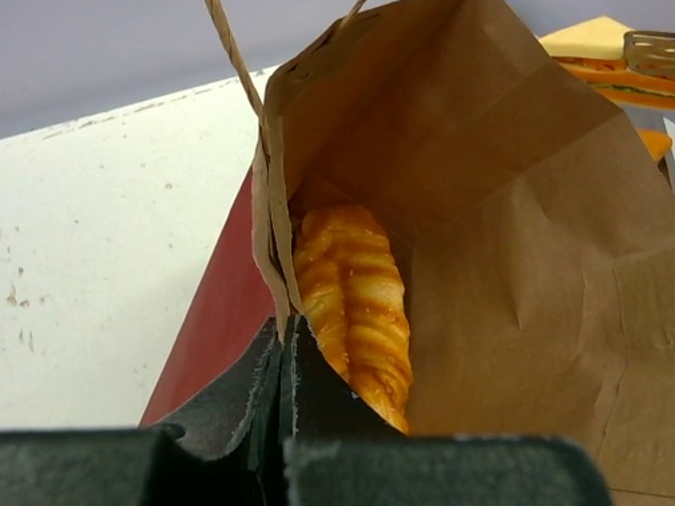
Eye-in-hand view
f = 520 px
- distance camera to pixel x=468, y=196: 35.8 cm.
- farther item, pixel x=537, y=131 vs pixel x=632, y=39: Pixel x=632, y=39.
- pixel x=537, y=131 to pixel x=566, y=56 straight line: 22.0 cm.
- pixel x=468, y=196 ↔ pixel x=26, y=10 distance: 49.5 cm.
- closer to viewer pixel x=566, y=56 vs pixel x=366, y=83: Pixel x=366, y=83.
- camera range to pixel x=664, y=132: 66.5 cm.
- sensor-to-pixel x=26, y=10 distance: 52.1 cm.
